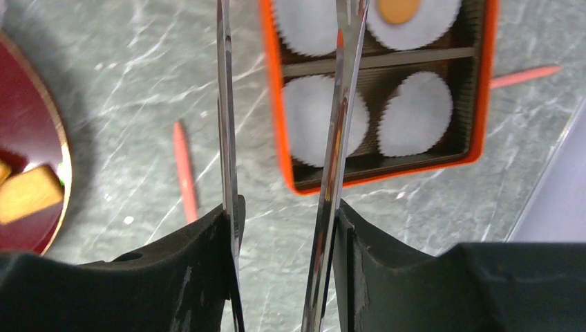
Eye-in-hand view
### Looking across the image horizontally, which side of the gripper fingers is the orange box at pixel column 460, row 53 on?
Right

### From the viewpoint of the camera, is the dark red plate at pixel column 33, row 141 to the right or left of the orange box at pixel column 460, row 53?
Left

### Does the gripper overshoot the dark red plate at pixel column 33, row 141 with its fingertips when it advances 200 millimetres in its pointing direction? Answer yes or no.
Yes

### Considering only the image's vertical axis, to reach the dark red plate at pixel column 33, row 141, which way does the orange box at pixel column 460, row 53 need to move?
Down

